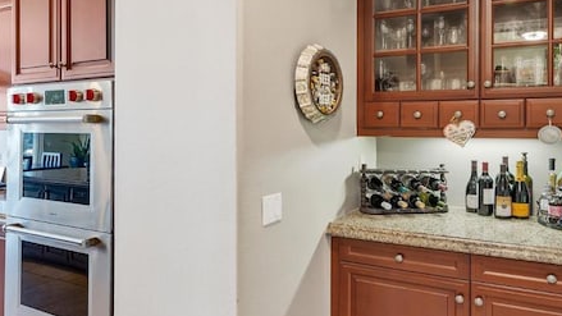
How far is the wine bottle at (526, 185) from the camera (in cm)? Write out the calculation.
Endpoints: (525, 152), (525, 217)
True size ≈ 36.1 cm
Size in the image = 217 - 152 = 65 px
Focal length ≈ 410 px
Depth = focal length · true size / size in the image = 410 · 36.1 / 65 = 227.7 cm
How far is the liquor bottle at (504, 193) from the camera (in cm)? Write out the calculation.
Endpoints: (504, 163), (503, 218)
True size ≈ 30.3 cm
Size in the image = √((504 - 503)² + (218 - 163)²) = 55 px
Depth = focal length · true size / size in the image = 410 · 30.3 / 55 = 225.9 cm
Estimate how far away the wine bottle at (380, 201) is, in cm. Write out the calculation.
Endpoints: (368, 200), (392, 205)
True size ≈ 14.2 cm
Size in the image = √((392 - 368)² + (205 - 200)²) = 25 px
Depth = focal length · true size / size in the image = 410 · 14.2 / 25 = 232.9 cm
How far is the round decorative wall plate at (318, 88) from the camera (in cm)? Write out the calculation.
Endpoints: (317, 44), (317, 123)
True size ≈ 37.8 cm
Size in the image = 123 - 44 = 79 px
Depth = focal length · true size / size in the image = 410 · 37.8 / 79 = 196.2 cm
